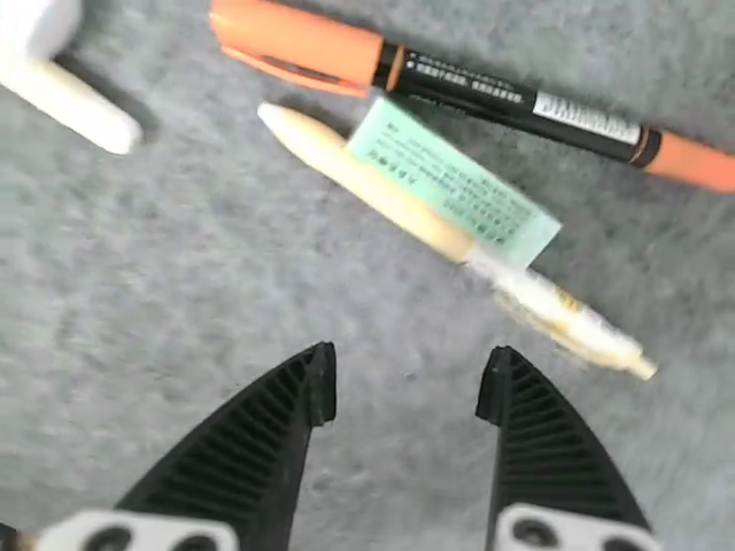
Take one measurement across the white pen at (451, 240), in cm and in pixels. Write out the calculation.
Physical size ~ 14.9 cm
Opposite edges: (260, 107), (648, 378)
Size in pixels = sqrt((648 - 260)**2 + (378 - 107)**2) = 473 px
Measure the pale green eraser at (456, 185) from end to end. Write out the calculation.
Physical size ~ 6.0 cm
Opposite edges: (363, 121), (544, 246)
Size in pixels = sqrt((544 - 363)**2 + (246 - 121)**2) = 220 px
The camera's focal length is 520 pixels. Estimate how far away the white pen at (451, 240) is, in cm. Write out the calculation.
Depth = focal length * physical size / size in pixels = 520 * 14.9 / 473 = 16.4 cm
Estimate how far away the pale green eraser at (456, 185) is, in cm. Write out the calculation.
Depth = focal length * physical size / size in pixels = 520 * 6.0 / 220 = 14.2 cm
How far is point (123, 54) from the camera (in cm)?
14.0
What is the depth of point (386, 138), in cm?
13.3
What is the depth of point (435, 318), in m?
0.17
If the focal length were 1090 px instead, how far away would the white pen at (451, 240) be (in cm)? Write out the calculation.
Depth = focal length * physical size / size in pixels = 1090 * 14.9 / 473 = 34.3 cm
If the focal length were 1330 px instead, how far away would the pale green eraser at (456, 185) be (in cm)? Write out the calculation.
Depth = focal length * physical size / size in pixels = 1330 * 6.0 / 220 = 36.3 cm
